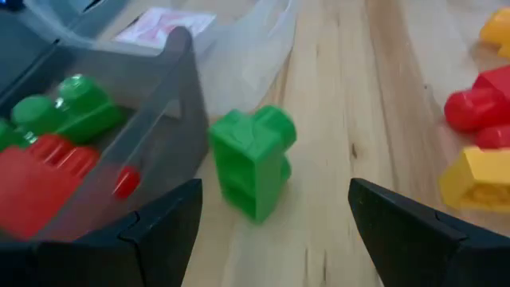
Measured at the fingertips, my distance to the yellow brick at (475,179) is 3.9 inches.
